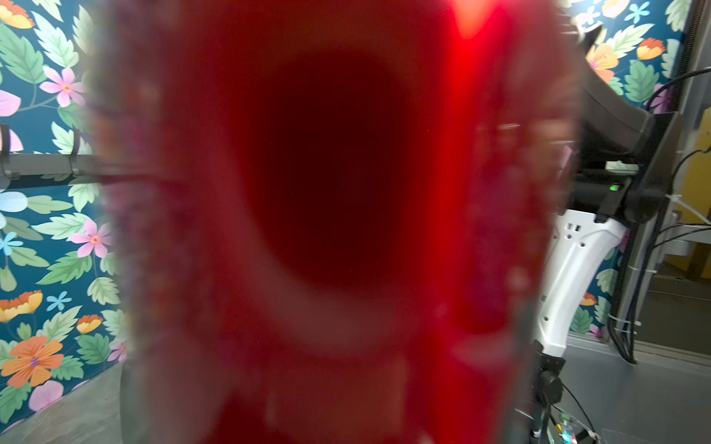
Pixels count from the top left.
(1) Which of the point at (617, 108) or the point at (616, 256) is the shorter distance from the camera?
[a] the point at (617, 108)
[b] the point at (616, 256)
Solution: [a] the point at (617, 108)
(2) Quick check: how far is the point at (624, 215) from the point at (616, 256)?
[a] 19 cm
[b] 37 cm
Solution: [b] 37 cm
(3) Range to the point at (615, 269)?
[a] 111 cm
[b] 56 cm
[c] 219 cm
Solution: [b] 56 cm
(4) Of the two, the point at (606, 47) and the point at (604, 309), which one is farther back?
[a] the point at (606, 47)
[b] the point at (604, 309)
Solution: [b] the point at (604, 309)
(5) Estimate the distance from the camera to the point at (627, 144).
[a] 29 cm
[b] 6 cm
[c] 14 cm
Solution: [a] 29 cm
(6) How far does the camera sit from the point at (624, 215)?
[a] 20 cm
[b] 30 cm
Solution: [b] 30 cm
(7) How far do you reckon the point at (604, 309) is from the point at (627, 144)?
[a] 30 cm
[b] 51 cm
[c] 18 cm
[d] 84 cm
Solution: [b] 51 cm
